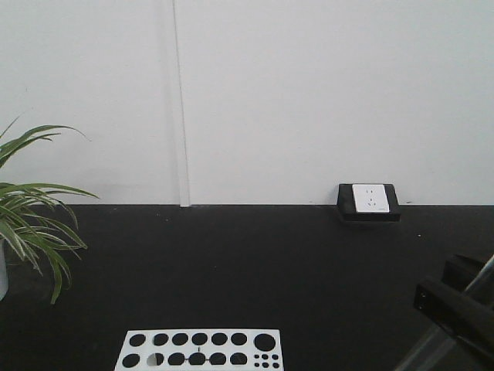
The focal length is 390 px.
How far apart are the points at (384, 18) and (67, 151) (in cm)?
86.3
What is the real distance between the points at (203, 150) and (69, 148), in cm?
36.0
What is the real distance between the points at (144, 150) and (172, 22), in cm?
32.8
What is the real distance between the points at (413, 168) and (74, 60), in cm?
91.1
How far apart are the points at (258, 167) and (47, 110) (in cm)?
56.1
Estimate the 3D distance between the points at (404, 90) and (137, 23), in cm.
66.2
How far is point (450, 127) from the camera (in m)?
0.986
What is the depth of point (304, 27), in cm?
88.9
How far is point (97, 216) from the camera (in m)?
1.063
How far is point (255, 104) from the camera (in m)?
0.963
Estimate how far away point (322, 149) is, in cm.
101.0
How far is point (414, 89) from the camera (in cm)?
94.7
